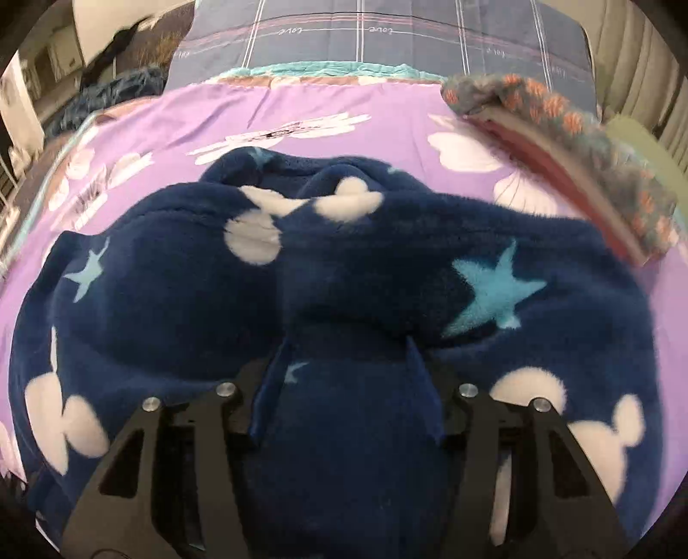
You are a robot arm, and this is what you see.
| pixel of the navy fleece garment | (344, 279) |
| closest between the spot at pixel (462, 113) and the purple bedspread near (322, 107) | spot at pixel (462, 113) |
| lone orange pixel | lone orange not visible |
